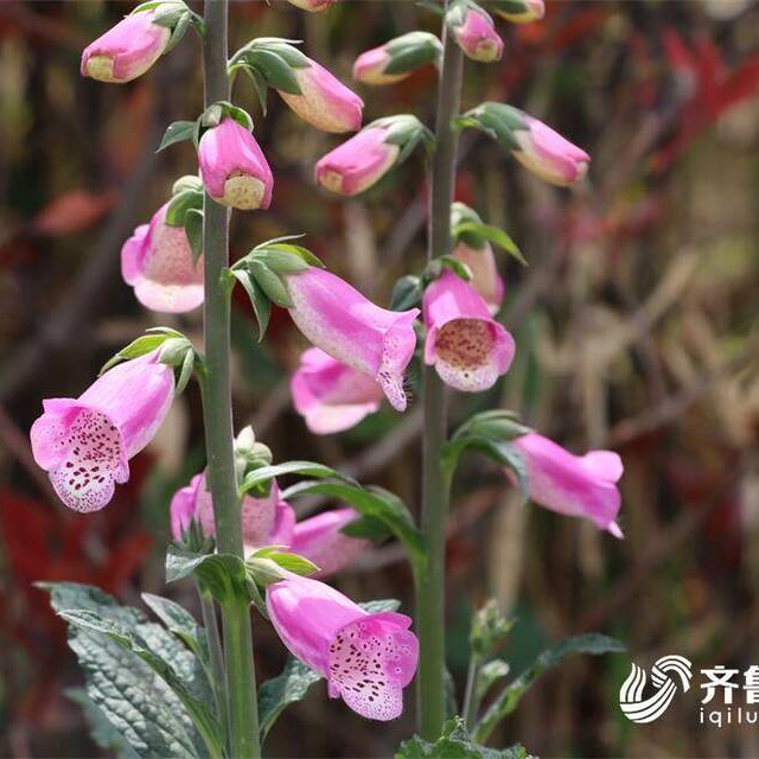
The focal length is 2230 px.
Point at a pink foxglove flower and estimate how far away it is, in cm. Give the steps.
Pixel: (102, 431)
Edge pixels: (53, 486), (160, 363)
Span in the image = √((160 - 53)² + (486 - 363)²) = 163 px
Actual span ≈ 4.8 cm
Distance = focal length × actual span / span in the image = 2230 × 4.8 / 163 = 65.7 cm
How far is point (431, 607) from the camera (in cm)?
73.4
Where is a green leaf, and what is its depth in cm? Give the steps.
Pixel: (537, 671)
Edge pixels: (472, 731), (603, 635)
Span in the image = √((603 - 472)² + (731 - 635)²) = 162 px
Actual span ≈ 5.3 cm
Distance = focal length × actual span / span in the image = 2230 × 5.3 / 162 = 73.0 cm
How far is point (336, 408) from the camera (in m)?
0.781
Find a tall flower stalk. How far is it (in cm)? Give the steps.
Pixel: (434, 415)
Edge pixels: (428, 735), (446, 24)
Span in the image = √((446 - 428)² + (735 - 24)²) = 711 px
Actual span ≈ 23.6 cm
Distance = focal length × actual span / span in the image = 2230 × 23.6 / 711 = 74.0 cm
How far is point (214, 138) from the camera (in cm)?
63.5
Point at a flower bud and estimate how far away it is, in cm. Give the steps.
Pixel: (126, 49)
Edge pixels: (84, 75), (167, 26)
Span in the image = √((167 - 84)² + (75 - 26)²) = 96 px
Actual span ≈ 2.8 cm
Distance = focal length × actual span / span in the image = 2230 × 2.8 / 96 = 65.0 cm
